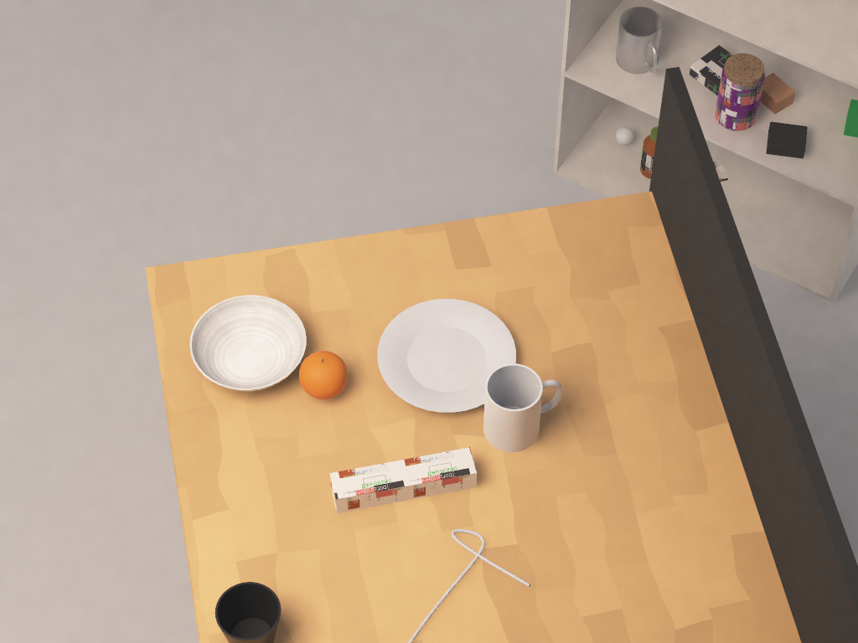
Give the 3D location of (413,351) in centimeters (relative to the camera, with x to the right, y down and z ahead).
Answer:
(-2.3, 4.4, 308.9)

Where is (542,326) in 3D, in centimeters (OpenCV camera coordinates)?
(17.0, 0.7, 312.1)

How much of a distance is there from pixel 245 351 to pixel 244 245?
1.132 meters

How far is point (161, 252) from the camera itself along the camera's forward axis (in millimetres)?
4188

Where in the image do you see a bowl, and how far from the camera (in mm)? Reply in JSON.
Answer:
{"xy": [248, 342], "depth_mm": 3097}

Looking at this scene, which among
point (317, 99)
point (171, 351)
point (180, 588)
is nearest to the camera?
point (171, 351)

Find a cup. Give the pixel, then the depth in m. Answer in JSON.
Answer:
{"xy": [248, 613], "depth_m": 2.821}

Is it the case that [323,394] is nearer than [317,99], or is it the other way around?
[323,394]

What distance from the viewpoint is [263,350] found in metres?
3.089

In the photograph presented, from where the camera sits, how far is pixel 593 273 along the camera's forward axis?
10.431 feet

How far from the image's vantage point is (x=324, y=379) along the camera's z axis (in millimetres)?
2994

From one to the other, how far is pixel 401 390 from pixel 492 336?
166mm

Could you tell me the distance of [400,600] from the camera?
2850 mm

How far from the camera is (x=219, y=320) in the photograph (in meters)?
3.097

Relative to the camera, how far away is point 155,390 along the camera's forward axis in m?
3.992

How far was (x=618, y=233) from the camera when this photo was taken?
3225mm

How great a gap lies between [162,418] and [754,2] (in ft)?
4.415

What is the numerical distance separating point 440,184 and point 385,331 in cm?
123.8

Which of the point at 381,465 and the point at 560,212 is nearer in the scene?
the point at 381,465
